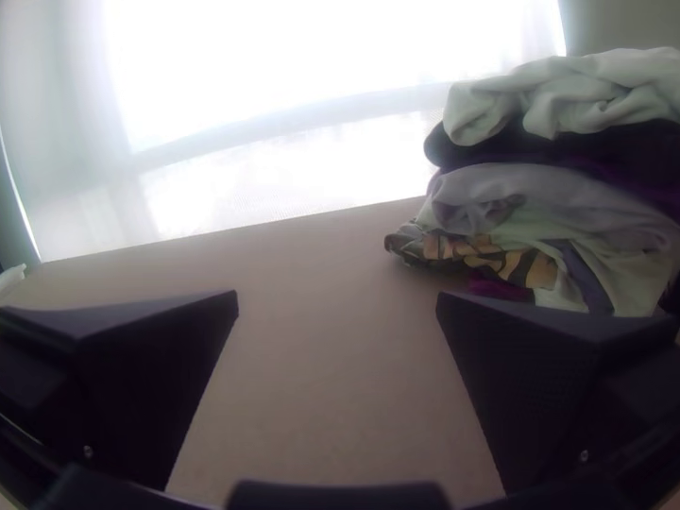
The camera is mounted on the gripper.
The additional distance from the camera to the surface at (354, 122), beyond the surface at (424, 268), is 13.0 inches.
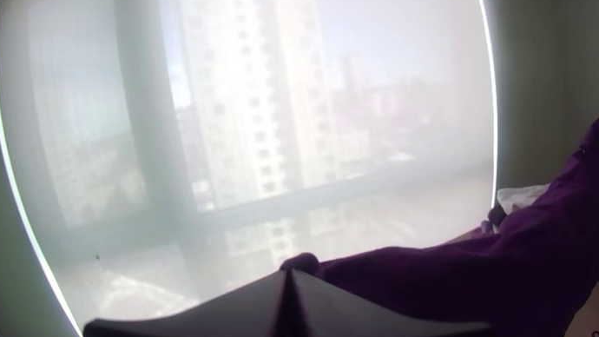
The additional distance from the camera to the surface at (457, 178), beyond the surface at (347, 165), is 5.9 inches.
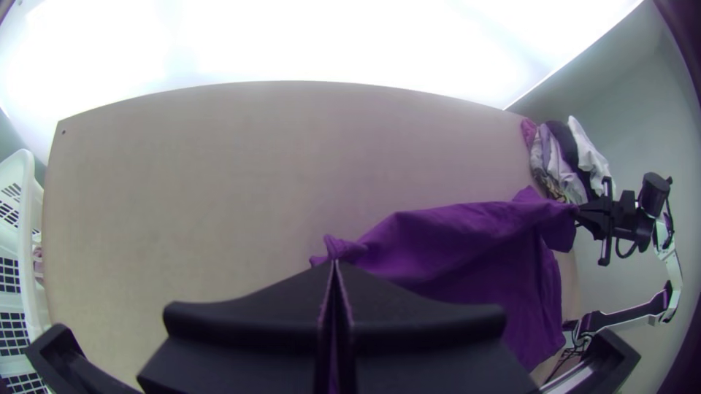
The additional distance from the camera to the surface at (187, 129), beyond the surface at (168, 232), is 1.5 inches.
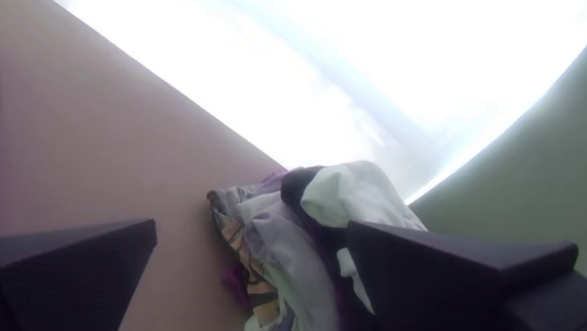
The additional distance from the camera to the surface at (498, 141), beyond the surface at (223, 137), is 6.3 inches.
